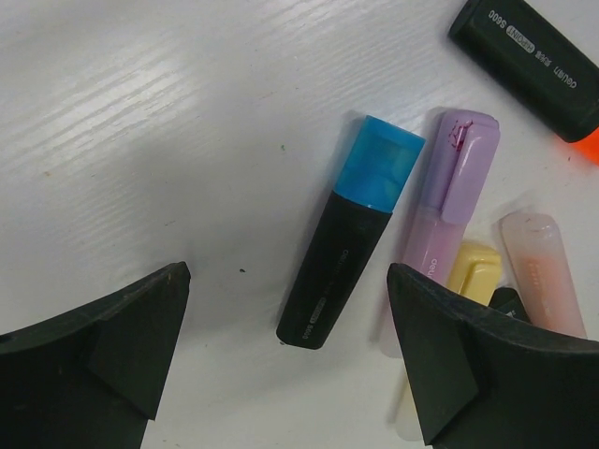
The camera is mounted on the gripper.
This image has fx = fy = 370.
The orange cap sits 137mm from the gripper's fingertips.
